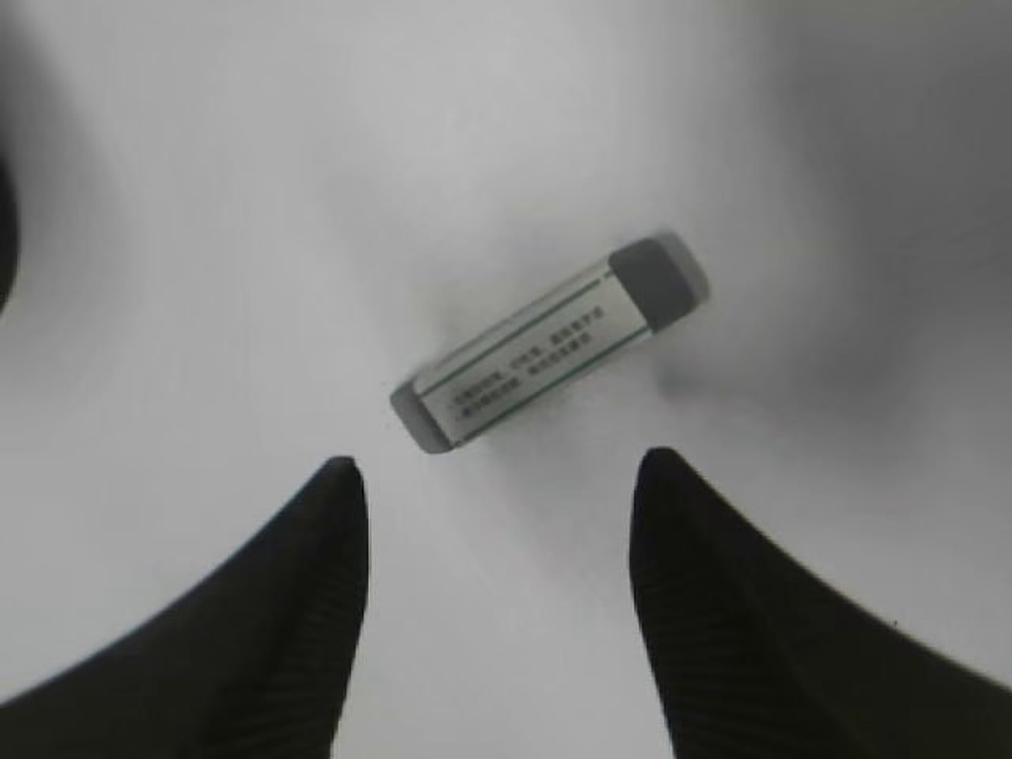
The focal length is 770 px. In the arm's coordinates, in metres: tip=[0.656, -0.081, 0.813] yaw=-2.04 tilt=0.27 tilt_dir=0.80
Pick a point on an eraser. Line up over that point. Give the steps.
Eraser: at (551, 343)
Going straight down, the gripper lands at: (549, 408)
Error right in the image ≈ 0.002 m
Error up in the image ≈ 0.017 m
Image right, in the arm's axes = (cos(yaw), sin(yaw)) = (cos(-2.04), sin(-2.04)) = (-0.452, -0.892)
Image up, in the arm's axes = (-sin(yaw), cos(yaw)) = (0.892, -0.452)
Move = error right × image right + error up × image up = 0.002 × (-0.452, -0.892) + 0.017 × (0.892, -0.452) = (0.014, -0.009) m
New position = tip + move = (0.656, -0.081) + (0.014, -0.009) = (0.670, -0.090) m
Distance to move = √(0.014² + (-0.009)²) = 0.017 m
Lined up before moving (within 0.02 m)? 0.017 < 0.02, so yes
